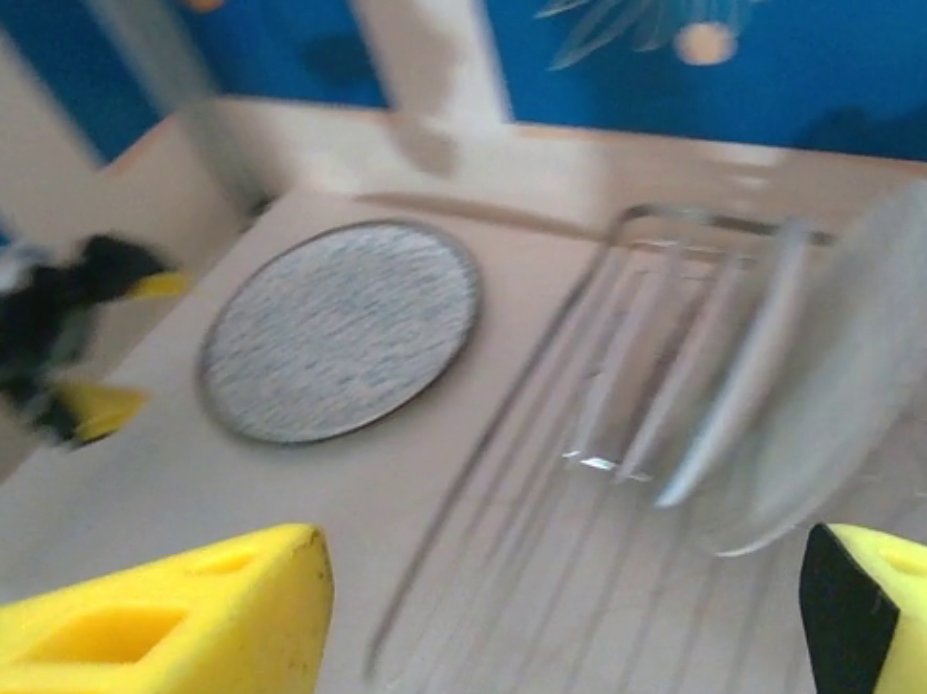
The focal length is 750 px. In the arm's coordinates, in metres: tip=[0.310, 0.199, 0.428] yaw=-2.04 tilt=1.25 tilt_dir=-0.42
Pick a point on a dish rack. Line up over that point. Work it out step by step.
Dish rack: pixel (564, 618)
Going straight down, the gripper lands: below the image
Offset right in the image ≈ -0.070 m
Offset up in the image ≈ 0.155 m
Image right, in the arm's axes = (cos(yaw), sin(yaw)) = (cos(-2.04), sin(-2.04)) = (-0.452, -0.892)
Image up, in the arm's axes = (-sin(yaw), cos(yaw)) = (0.892, -0.452)
Move = offset right * image right + offset up * image up = -0.070 * (-0.452, -0.892) + 0.155 * (0.892, -0.452) = (0.170, -0.008) m
Goal = tip + move = (0.310, 0.199) + (0.170, -0.008) = (0.480, 0.191) m
Length of the move = sqrt(0.170^2 + (-0.008)^2) = 0.170 m
Already lined up (within 0.02 m)? 0.170 >= 0.02, so no
